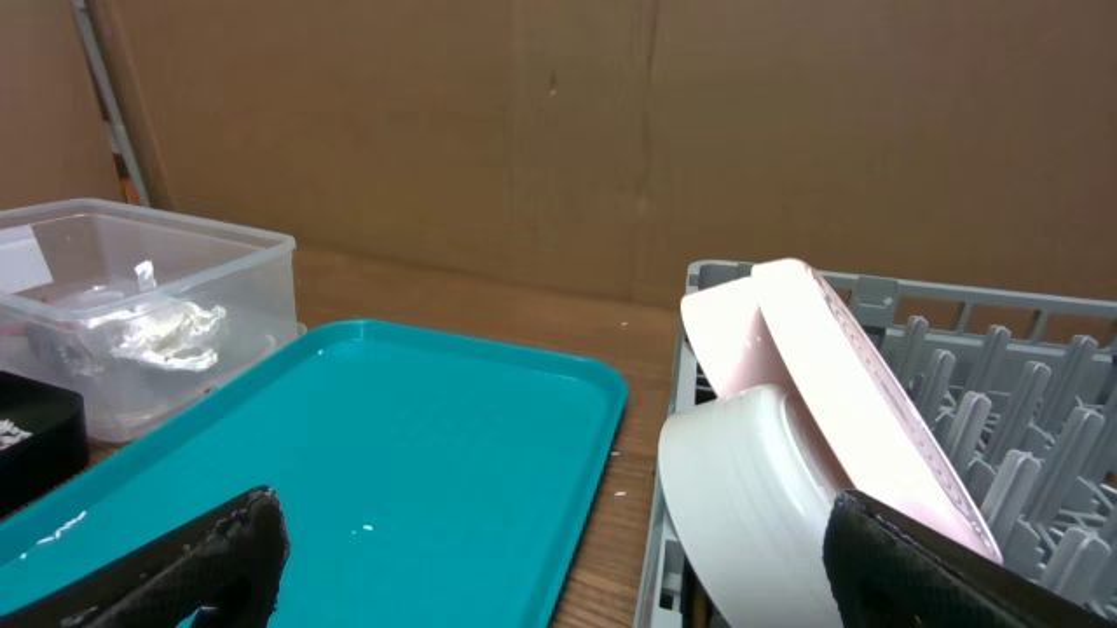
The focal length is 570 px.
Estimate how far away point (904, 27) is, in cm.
46.3
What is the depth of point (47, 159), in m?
0.846
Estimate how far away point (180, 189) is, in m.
0.833
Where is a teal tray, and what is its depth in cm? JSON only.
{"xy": [424, 436], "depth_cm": 40.9}
